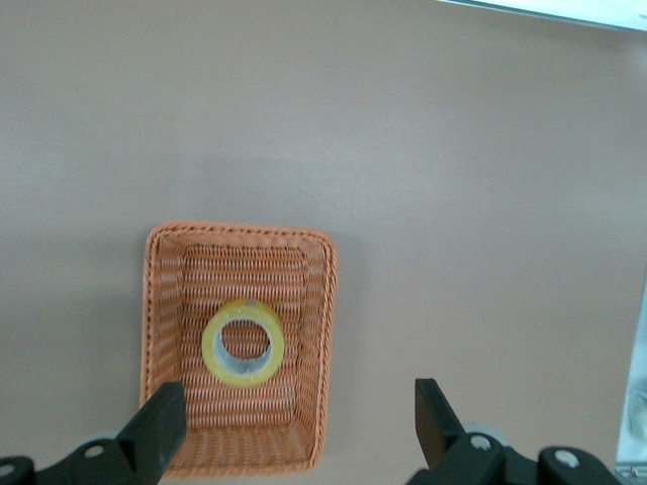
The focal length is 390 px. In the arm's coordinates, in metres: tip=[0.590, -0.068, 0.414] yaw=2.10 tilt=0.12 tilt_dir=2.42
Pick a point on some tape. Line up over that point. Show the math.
Tape: pixel (243, 341)
Where the gripper would land: (285, 264)
Error right in the picture ≈ -0.064 m
Error up in the picture ≈ -0.113 m
Picture right, in the arm's axes = (cos(yaw), sin(yaw)) = (cos(2.10), sin(2.10)) = (-0.505, 0.863)
Picture up, in the arm's axes = (-sin(yaw), cos(yaw)) = (-0.863, -0.505)
Move = error right * picture right + error up * picture up = -0.064 * (-0.505, 0.863) + (-0.113) * (-0.863, -0.505) = (0.130, 0.002) m
Target = tip + move = (0.590, -0.068) + (0.130, 0.002) = (0.720, -0.066) m
Length of the move = sqrt(0.130^2 + 0.002^2) = 0.130 m
Lined up before the move (within 0.02 m)? 0.130 >= 0.02, so no
